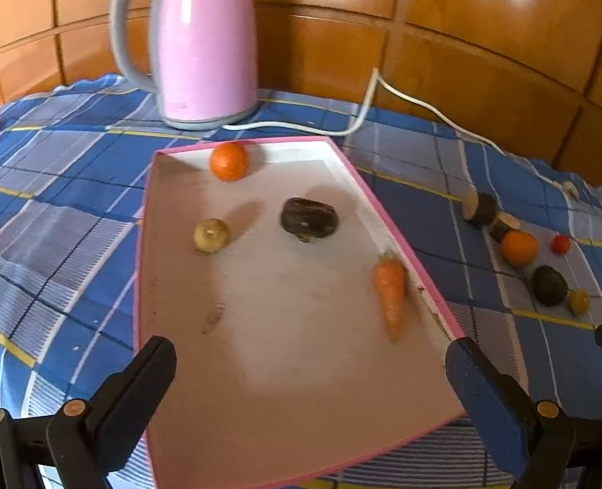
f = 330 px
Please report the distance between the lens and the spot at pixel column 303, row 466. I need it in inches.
about 5.7 in
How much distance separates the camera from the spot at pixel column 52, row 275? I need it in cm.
about 21.3 cm
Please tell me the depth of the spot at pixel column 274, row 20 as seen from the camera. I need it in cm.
about 45.1 cm
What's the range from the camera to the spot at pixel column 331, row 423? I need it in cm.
about 16.4 cm
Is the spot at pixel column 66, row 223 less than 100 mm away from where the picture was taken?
no
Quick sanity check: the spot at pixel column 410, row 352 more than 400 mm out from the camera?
no
